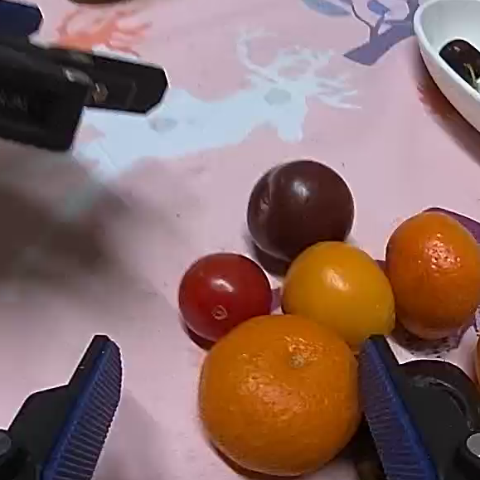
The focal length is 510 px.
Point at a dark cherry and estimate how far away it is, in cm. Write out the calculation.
Pixel: (300, 203)
Edge pixels: (248, 227), (347, 188)
Span in the image = √((347 − 248)² + (227 − 188)²) = 106 px
Physical span ≈ 3.8 cm
Distance = focal length × physical span / span in the image = 510 × 3.8 / 106 = 18.3 cm
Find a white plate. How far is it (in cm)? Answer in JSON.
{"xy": [466, 16], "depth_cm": 35.3}
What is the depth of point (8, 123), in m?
0.111
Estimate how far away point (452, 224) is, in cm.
16.4
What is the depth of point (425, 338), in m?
0.165
